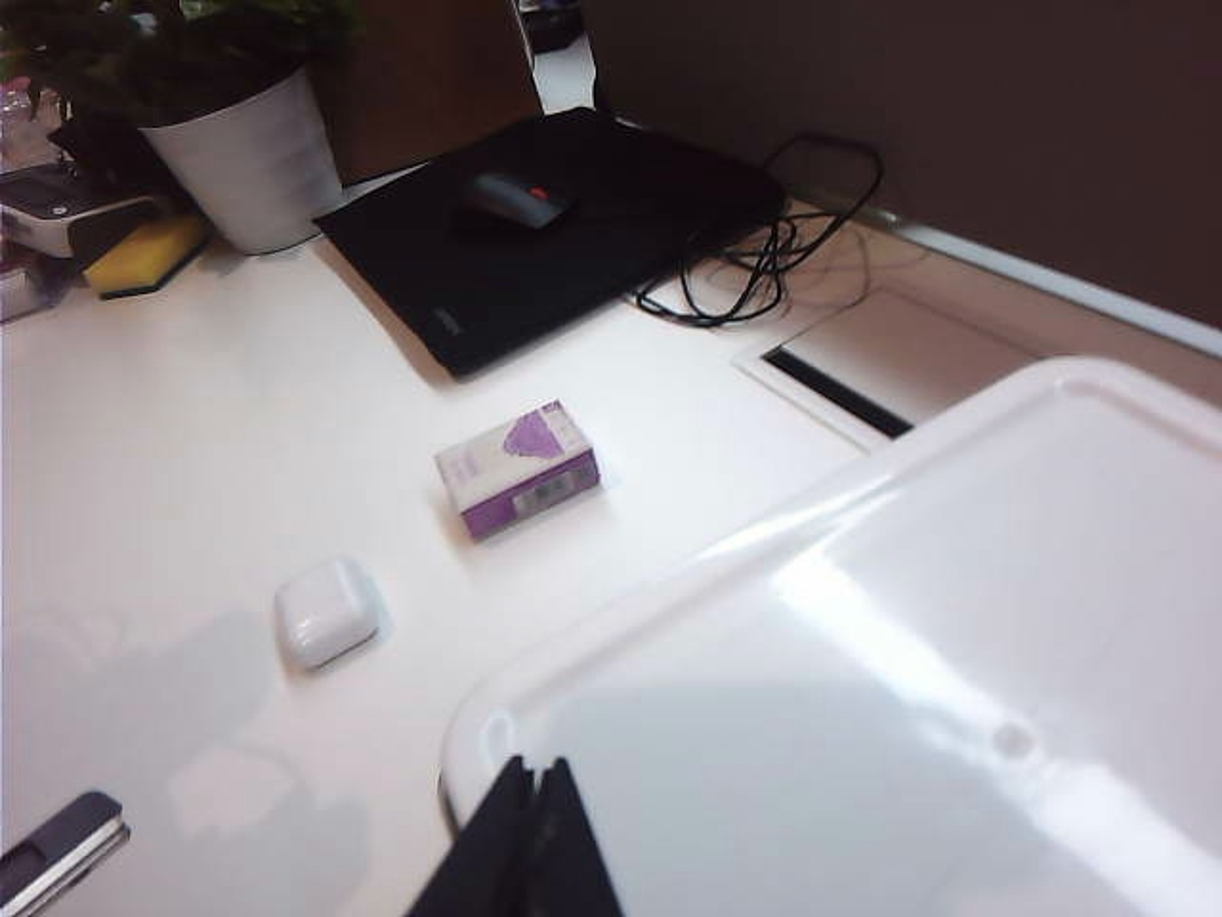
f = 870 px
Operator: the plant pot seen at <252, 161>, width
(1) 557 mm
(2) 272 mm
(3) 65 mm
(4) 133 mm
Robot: 4
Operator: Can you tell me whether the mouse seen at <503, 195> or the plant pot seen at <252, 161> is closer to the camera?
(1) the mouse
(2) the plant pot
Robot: 1
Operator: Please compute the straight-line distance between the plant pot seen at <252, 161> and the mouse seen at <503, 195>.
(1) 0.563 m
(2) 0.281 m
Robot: 2
